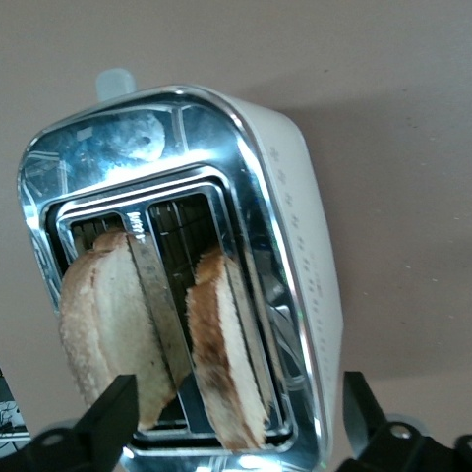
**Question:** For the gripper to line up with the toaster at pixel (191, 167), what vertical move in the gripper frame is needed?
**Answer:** up by 95 mm

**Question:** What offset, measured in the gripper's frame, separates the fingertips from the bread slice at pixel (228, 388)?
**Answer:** left by 7 mm, down by 8 mm and forward by 13 mm

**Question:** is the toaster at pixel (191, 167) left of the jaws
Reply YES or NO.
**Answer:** YES

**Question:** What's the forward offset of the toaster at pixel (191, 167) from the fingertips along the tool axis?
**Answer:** roughly 31 mm

